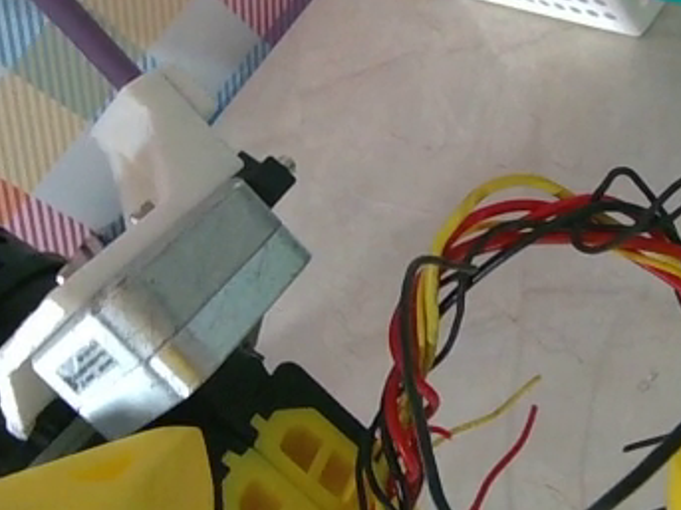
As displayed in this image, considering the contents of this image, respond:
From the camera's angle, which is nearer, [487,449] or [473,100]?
[487,449]

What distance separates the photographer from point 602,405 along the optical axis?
1.306 ft

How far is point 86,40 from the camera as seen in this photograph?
171 mm

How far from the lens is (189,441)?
0.094 meters

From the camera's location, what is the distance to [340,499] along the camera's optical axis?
202 mm

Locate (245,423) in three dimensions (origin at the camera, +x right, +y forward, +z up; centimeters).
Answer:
(-2.3, 19.9, -4.1)

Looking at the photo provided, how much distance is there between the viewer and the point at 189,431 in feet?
0.307

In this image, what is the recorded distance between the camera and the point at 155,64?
2.540 feet

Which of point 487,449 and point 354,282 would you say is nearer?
point 487,449

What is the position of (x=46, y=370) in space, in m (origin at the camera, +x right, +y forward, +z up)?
(-0.051, 0.147, -0.020)

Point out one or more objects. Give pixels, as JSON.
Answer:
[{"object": "black wire", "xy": [656, 457]}]

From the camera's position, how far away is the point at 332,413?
0.697ft

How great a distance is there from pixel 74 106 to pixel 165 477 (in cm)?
72.5

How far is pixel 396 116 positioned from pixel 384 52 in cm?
8.0

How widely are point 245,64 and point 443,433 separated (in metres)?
0.506

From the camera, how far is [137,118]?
162 mm

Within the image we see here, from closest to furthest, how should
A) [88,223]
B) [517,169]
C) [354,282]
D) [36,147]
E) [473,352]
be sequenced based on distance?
[473,352]
[517,169]
[354,282]
[36,147]
[88,223]

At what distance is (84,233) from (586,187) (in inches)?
21.21
